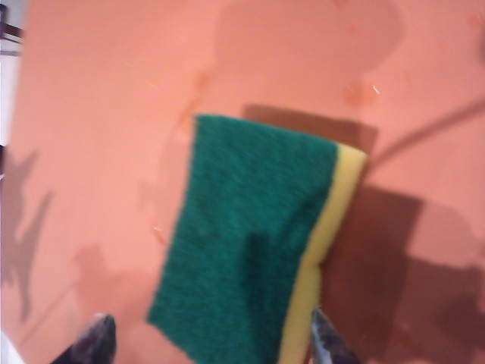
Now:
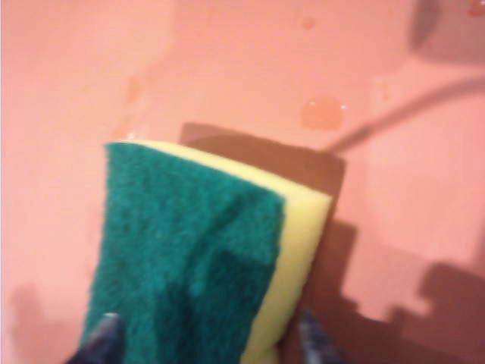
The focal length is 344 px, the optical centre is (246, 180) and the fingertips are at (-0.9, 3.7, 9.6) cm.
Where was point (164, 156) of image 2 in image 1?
[244, 122]
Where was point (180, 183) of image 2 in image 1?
[257, 138]
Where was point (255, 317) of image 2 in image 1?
[311, 231]
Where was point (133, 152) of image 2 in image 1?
[218, 119]
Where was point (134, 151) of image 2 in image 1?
[219, 119]
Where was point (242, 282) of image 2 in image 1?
[305, 203]
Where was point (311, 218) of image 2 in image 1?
[353, 164]
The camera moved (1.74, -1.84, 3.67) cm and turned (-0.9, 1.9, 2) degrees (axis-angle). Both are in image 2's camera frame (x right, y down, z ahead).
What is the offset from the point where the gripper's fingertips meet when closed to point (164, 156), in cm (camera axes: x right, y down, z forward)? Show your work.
In image 1: (244, 122)
Lens distortion: small
Without the rotation = (244, 122) rotated by (0.9, -1.9, -2) degrees = (230, 117)
Shift in x = 230 − 164 = 66 px
Pixels from centre = 230 − 246 = -16 px
Depth = (focal length × move right − pixels from centre × move ahead) ÷ shift = (344 × 1.74 − (-16) × 3.67) ÷ 66 = (598.56 − (-58.72)) ÷ 66 = 657.28 ÷ 66 = 10.0 cm
Right of the camera = (x − centre x) × depth ÷ focal length = (164 − 246) × 10.0 ÷ 344 = -2.4 cm
Down from the camera = (y − centre y) × depth ÷ focal length = (156 − 180) × 10.0 ÷ 344 = -0.7 cm
Offset = (right, down, depth) − fingertips = (-2.4, -0.7, 10.0) − (-0.9, 3.7, 9.6) = (-1.5, -4.4, 0.4) cm
Between the fingers? no
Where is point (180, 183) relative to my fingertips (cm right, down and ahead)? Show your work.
In image 1: (257, 138)
Lens distortion: small
Without the rotation = (257, 138) rotated by (0.9, -1.9, -2) degrees = (244, 132)
Shift in x = 244 − 180 = 64 px
Pixels from centre = 244 − 246 = -2 px
Depth = (focal length × move right − pixels from centre × move ahead) ÷ shift = (344 × 1.74 − (-2) × 3.67) ÷ 64 = (598.56 − (-7.34)) ÷ 64 = 605.9 ÷ 64 = 9.5 cm
Right of the camera = (x − centre x) × depth ÷ focal length = (180 − 246) × 9.5 ÷ 344 = -1.8 cm
Down from the camera = (y − centre y) × depth ÷ focal length = (183 − 180) × 9.5 ÷ 344 = 0.1 cm
Offset = (right, down, depth) − fingertips = (-1.8, 0.1, 9.5) − (-0.9, 3.7, 9.6) = (-0.9, -3.6, -0.1) cm
Between the fingers? no
